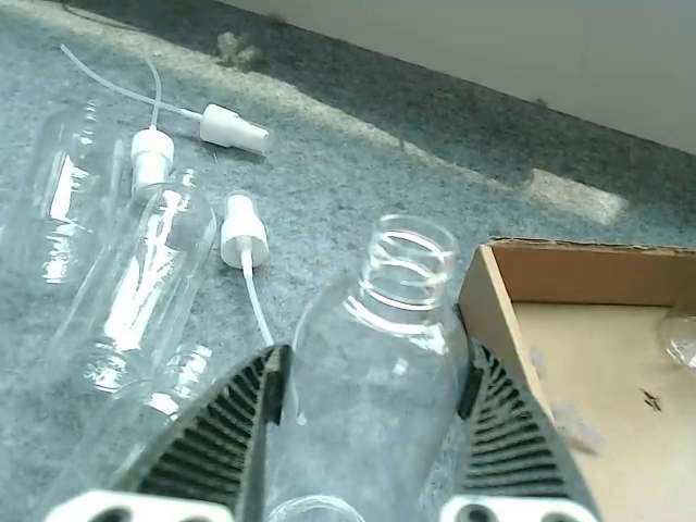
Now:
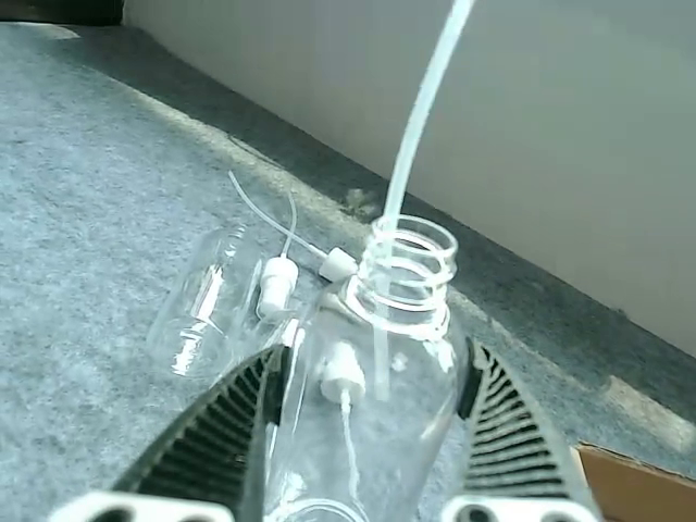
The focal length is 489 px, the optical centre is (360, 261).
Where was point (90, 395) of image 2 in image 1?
out of view
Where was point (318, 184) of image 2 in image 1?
[184, 39]
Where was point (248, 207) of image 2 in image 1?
[101, 84]
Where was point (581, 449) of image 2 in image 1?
[494, 245]
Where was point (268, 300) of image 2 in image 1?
[142, 181]
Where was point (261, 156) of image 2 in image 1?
[109, 21]
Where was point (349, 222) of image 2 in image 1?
[230, 75]
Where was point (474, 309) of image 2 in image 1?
[383, 136]
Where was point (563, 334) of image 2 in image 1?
[481, 139]
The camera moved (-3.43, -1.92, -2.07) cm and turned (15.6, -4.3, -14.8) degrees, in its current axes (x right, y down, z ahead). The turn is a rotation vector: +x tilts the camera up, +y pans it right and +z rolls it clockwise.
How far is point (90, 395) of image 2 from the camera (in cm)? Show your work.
Match in image 1: out of view, so can't triangulate
Depth ~ 22.4 cm
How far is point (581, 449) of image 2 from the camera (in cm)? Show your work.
Match in image 1: (494, 245)
Lens distortion: small
Corrected for the turn = (494, 245) rotated by (-15.6, 4.3, 14.8) degrees = (522, 423)
Shift in x = 522 - 581 = -59 px
Pixels from centre = 522 - 360 = 162 px
Depth = (focal length * move right - pixels from centre * move ahead) / shift = (489 * (-3.43) - 162 * (-2.07)) / (-59) = (-1677.27 - (-335.34)) / (-59) = -1341.93 / (-59) = 22.7 cm
